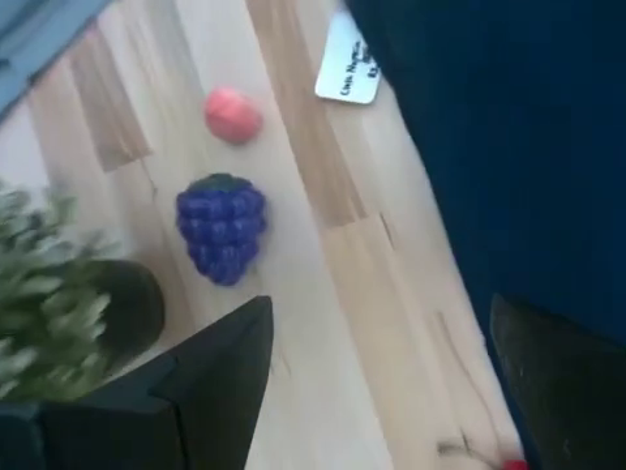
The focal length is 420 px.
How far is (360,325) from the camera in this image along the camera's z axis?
0.242m

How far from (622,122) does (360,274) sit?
151 millimetres

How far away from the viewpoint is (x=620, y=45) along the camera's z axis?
19.0cm

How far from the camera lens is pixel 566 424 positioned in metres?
0.073

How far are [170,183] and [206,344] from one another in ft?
0.708

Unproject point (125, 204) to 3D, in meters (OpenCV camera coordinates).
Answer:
(-0.122, -0.020, 0.286)

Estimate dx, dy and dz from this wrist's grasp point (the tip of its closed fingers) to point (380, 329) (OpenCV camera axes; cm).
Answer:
(2.0, 3.4, 13.1)

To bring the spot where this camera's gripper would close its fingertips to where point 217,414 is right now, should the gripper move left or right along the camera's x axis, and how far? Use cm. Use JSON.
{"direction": "left", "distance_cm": 3.4}

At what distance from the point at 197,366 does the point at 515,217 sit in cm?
18.9

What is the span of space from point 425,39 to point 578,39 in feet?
0.241

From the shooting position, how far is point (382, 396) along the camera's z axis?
0.240m

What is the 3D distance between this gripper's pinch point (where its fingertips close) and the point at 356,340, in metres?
0.142

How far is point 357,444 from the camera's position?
0.805 feet

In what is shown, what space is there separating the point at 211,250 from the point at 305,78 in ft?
0.364

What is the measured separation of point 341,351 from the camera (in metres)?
0.246

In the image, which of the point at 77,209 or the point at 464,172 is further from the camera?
the point at 77,209

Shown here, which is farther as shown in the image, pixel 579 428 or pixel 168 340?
pixel 168 340

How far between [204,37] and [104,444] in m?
0.266

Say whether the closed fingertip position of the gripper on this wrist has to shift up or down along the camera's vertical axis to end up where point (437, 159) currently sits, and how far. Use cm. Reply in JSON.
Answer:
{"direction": "up", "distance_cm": 5.9}

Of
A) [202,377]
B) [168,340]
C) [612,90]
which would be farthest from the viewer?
[168,340]

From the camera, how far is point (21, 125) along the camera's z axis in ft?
1.014

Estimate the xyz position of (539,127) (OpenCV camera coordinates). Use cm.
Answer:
(11.3, -5.4, 20.4)

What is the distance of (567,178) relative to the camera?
200 millimetres

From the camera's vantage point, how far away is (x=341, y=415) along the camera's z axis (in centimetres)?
24.8

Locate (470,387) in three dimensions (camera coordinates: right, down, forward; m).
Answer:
(0.086, 0.083, 0.225)

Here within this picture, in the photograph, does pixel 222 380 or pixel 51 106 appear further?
pixel 51 106

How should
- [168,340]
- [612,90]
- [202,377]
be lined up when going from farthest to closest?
1. [168,340]
2. [612,90]
3. [202,377]
